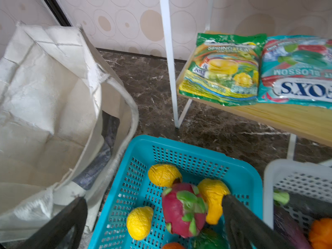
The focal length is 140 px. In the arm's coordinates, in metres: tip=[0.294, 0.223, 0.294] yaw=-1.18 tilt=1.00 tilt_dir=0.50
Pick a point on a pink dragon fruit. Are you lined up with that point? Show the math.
Pink dragon fruit: at (183, 209)
Where the gripper would land if lowered straight down: (170, 206)
Gap right in the image ≈ 0.023 m
Gap up in the image ≈ -0.004 m
Image right, in the arm's axes = (cos(yaw), sin(yaw)) = (cos(-1.18), sin(-1.18)) = (0.381, -0.925)
Image up, in the arm's axes = (-sin(yaw), cos(yaw)) = (0.925, 0.381)
Move = gap right × image right + gap up × image up = 0.023 × (0.381, -0.925) + (-0.004) × (0.925, 0.381) = (0.005, -0.023) m
Target = tip + move = (0.294, 0.223) + (0.005, -0.023) = (0.299, 0.200) m
Distance to move = √(0.005² + (-0.023)²) = 0.024 m
Lined up (within 0.02 m)? 0.024 ≥ 0.02, so no
